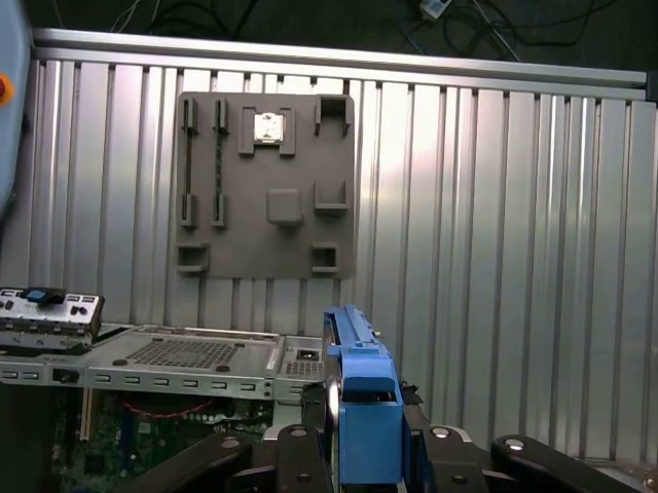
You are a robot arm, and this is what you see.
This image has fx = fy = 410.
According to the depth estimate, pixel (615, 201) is 50.5cm from the camera.
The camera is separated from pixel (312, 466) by 9.5cm.
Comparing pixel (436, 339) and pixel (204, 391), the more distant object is pixel (436, 339).
